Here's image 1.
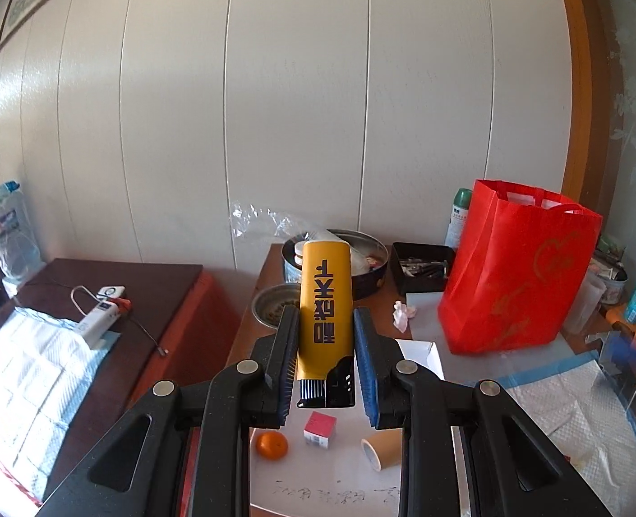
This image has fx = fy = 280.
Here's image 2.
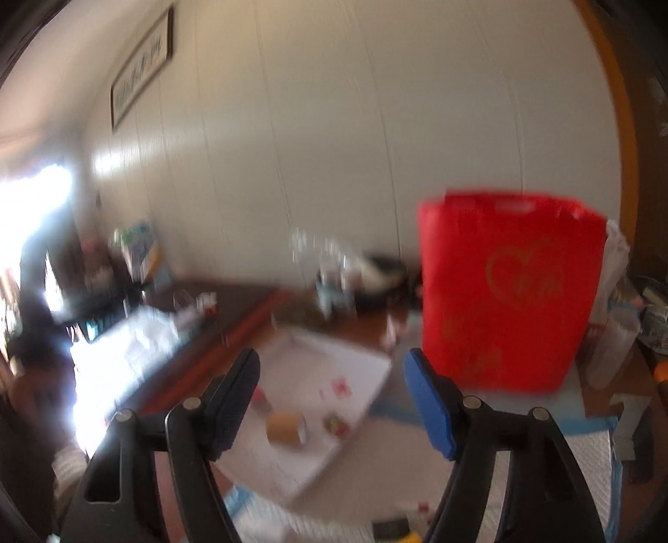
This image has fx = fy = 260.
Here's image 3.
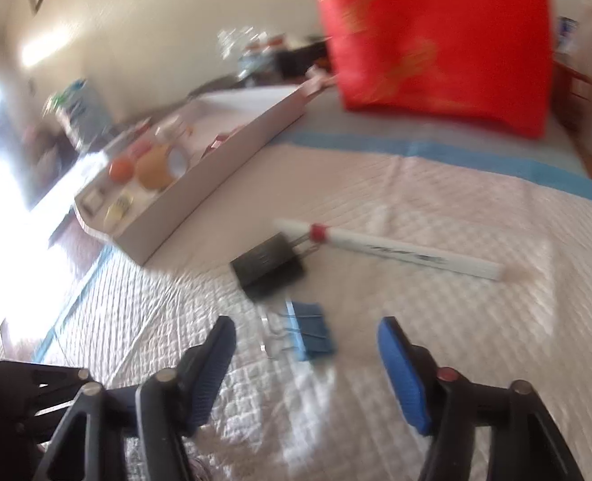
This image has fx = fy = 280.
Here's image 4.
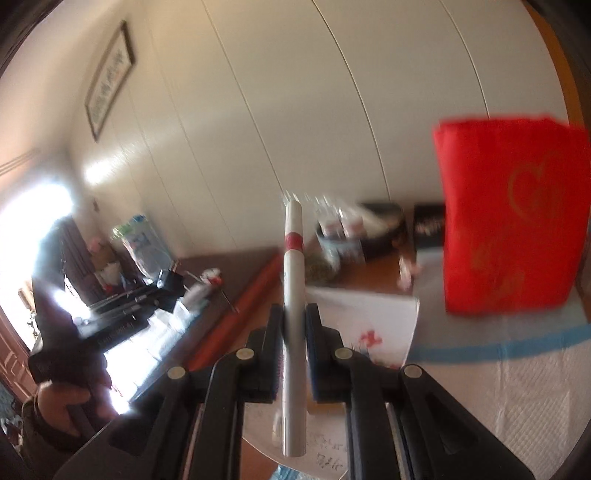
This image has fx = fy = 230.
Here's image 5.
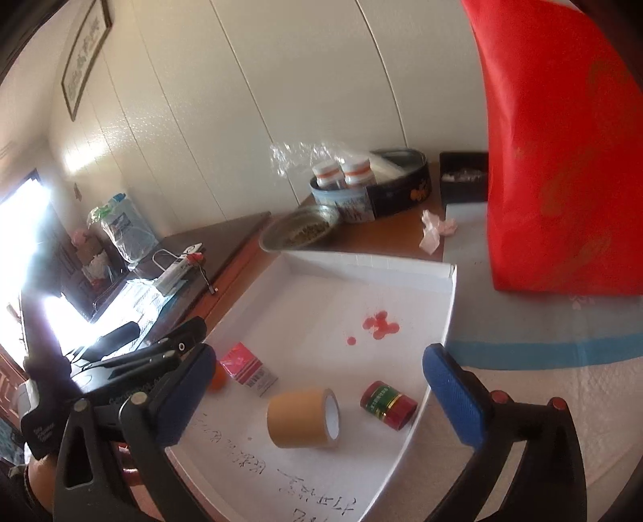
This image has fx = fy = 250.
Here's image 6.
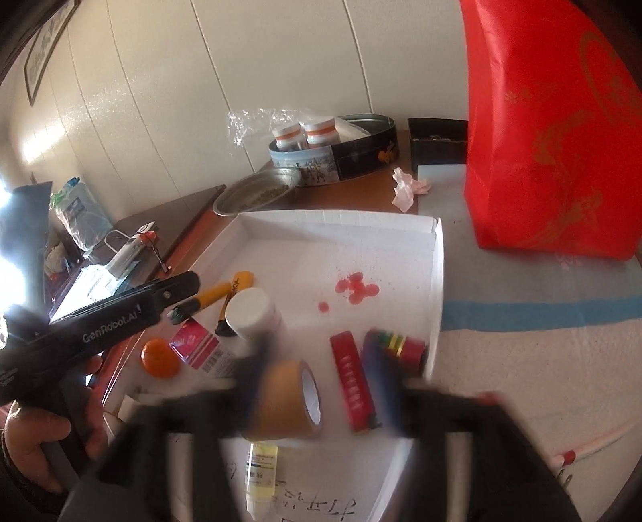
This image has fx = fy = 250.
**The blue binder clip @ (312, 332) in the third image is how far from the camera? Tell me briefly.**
Maybe 13.8 cm.

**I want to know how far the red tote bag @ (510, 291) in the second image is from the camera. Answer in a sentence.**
The red tote bag @ (510, 291) in the second image sits about 25.4 cm away.

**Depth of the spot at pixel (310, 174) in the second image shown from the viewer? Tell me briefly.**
About 80.0 cm from the camera.

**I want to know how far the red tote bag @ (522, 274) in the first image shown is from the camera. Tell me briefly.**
Around 34.6 cm.

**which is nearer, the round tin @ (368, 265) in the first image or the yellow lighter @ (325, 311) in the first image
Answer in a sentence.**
The nearer one is the yellow lighter.

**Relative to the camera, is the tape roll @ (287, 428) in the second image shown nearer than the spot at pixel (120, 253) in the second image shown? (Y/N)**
Y.

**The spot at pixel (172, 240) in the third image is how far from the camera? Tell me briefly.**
Maybe 23.8 cm.

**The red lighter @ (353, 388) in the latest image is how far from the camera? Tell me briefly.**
15.3 cm, roughly.

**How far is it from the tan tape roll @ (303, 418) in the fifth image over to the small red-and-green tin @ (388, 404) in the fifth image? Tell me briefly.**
Roughly 6.5 cm in a straight line.

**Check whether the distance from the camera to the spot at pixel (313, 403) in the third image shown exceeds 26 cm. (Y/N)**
N.

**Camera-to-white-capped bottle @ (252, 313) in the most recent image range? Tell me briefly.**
16.0 cm from the camera.

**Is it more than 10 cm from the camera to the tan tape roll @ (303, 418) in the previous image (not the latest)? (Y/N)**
Y.

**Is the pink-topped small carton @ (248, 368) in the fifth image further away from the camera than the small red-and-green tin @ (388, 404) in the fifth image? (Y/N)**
Y.

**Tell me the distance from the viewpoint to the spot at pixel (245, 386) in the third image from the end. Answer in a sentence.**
That's 6.8 cm.

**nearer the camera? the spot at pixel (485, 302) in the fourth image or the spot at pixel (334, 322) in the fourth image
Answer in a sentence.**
I'd say the spot at pixel (485, 302) in the fourth image.

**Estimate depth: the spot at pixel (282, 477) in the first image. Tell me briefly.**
26.6 cm, roughly.

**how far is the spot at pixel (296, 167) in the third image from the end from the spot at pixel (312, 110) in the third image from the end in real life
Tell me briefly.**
21.3 cm

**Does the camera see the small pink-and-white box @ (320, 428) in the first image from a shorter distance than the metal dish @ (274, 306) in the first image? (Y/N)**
Y.

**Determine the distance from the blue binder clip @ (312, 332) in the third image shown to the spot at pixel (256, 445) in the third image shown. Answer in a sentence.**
It's about 7.0 cm.

